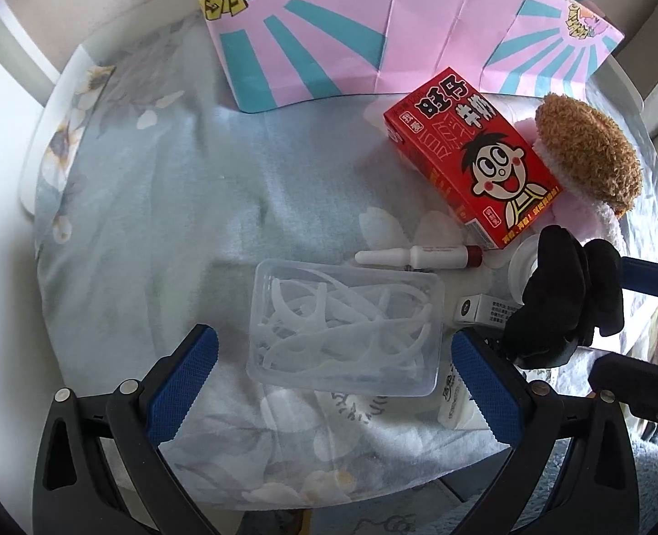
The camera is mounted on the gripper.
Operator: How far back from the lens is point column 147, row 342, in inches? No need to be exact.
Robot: 6 in
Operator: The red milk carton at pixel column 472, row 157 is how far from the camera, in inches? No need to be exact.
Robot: 6 in
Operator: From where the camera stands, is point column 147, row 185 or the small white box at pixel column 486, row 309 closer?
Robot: The small white box at pixel column 486, row 309
